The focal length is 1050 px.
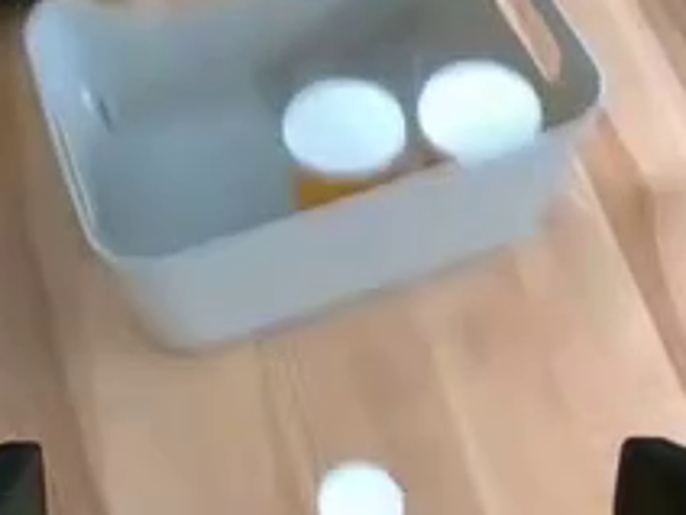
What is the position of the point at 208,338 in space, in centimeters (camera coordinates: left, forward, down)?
(5.3, 40.5, 3.2)

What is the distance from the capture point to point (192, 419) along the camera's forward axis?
400mm

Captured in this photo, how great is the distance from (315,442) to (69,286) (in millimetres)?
123

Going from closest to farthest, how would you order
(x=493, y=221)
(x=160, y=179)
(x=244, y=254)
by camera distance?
(x=244, y=254)
(x=493, y=221)
(x=160, y=179)

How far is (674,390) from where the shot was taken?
0.407 meters

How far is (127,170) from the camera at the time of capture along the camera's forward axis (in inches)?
17.83

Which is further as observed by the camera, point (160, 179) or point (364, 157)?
point (160, 179)

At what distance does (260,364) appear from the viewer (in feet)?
1.351

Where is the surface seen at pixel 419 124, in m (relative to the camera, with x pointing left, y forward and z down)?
(-0.026, 0.386, -0.048)

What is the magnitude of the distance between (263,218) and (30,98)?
13.3 centimetres

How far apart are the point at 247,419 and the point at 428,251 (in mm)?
95

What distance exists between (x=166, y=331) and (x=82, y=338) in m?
0.044

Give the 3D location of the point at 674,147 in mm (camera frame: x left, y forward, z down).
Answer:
(-141, 467, -47)

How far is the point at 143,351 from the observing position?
1.362 feet

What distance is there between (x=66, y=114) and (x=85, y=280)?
75 mm

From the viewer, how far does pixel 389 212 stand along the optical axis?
371 millimetres

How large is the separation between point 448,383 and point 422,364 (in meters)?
0.013

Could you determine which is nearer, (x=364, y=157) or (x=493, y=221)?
(x=364, y=157)

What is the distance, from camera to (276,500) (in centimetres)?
38.3

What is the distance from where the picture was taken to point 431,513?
0.381 m

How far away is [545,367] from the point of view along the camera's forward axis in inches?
16.21

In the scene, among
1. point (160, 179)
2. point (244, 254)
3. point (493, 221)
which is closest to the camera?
point (244, 254)
